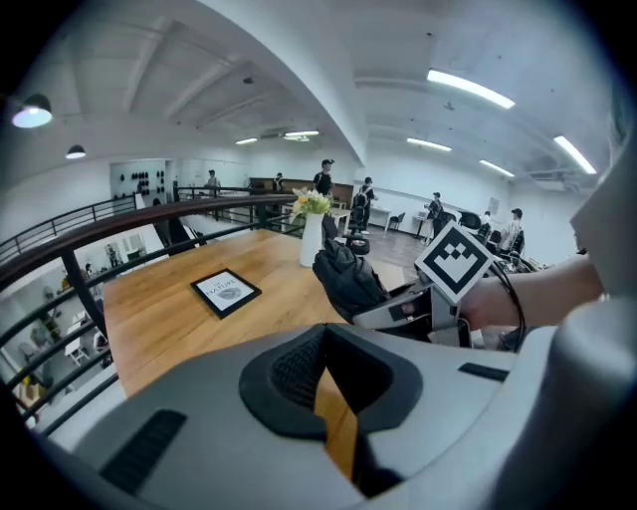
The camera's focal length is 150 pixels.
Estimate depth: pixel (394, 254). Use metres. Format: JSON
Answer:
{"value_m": 3.24}
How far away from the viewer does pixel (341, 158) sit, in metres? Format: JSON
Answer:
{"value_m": 5.02}
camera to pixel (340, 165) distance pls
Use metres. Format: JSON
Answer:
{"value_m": 5.14}
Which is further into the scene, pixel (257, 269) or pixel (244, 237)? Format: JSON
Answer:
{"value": "pixel (244, 237)"}
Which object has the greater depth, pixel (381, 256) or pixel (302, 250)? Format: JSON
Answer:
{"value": "pixel (381, 256)"}
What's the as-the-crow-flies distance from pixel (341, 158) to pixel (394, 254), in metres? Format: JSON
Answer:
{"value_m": 4.06}
